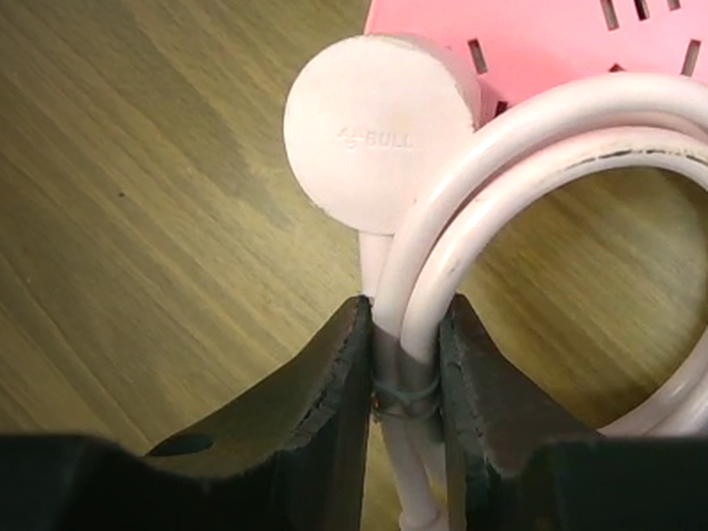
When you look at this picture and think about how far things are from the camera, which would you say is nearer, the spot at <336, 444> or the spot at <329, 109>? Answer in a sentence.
Checking the spot at <336, 444> against the spot at <329, 109>, the one with less depth is the spot at <336, 444>.

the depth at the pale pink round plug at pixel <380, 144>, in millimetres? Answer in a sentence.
Measured from the camera, the pale pink round plug at pixel <380, 144> is 125 millimeters away.

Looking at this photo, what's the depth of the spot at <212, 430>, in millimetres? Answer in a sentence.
The spot at <212, 430> is at a depth of 84 millimeters.

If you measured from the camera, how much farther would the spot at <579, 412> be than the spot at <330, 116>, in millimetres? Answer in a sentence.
Relative to the camera, the spot at <579, 412> is deeper than the spot at <330, 116> by 57 millimeters.

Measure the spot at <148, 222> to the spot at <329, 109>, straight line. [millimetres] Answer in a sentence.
The distance from the spot at <148, 222> to the spot at <329, 109> is 118 millimeters.

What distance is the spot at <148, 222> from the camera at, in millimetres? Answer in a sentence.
The spot at <148, 222> lies at roughly 227 millimeters from the camera.

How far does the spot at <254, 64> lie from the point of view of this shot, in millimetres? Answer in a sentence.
The distance between the lens and the spot at <254, 64> is 208 millimeters.

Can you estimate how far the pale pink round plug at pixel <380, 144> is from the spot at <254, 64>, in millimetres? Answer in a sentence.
The distance separating the spot at <254, 64> and the pale pink round plug at pixel <380, 144> is roughly 97 millimeters.

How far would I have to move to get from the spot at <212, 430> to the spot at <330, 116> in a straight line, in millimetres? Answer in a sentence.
Between the spot at <212, 430> and the spot at <330, 116>, the distance is 64 millimeters.

